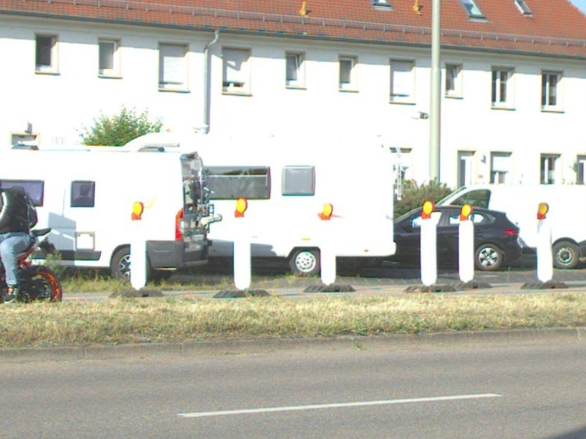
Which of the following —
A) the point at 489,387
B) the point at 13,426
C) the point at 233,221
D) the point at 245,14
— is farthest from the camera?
the point at 245,14

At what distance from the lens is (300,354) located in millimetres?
21543

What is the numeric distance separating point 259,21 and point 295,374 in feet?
186

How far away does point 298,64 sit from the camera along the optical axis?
7754 cm

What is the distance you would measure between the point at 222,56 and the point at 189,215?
98.4ft

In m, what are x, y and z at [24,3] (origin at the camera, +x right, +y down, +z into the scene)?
(-7.54, -6.03, 70.19)

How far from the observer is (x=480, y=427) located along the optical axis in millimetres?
16107

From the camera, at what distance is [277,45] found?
252 feet

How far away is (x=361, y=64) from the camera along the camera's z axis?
260 ft

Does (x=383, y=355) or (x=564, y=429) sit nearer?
(x=564, y=429)

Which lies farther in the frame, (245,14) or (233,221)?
(245,14)

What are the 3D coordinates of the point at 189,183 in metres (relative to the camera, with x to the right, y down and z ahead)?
(-1.89, -0.64, 45.86)

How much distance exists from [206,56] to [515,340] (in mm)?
52356

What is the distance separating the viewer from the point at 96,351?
66.0ft

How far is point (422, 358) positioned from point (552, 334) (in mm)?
2265

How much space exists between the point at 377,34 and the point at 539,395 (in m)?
61.5

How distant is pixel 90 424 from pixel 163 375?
3929 mm

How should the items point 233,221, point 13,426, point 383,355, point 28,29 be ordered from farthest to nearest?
1. point 28,29
2. point 233,221
3. point 383,355
4. point 13,426

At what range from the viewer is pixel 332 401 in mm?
17534

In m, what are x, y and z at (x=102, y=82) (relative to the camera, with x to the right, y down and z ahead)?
(-5.51, -3.94, 72.33)

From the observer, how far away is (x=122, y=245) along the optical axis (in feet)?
151

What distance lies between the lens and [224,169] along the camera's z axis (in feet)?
155

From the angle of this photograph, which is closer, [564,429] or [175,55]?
[564,429]
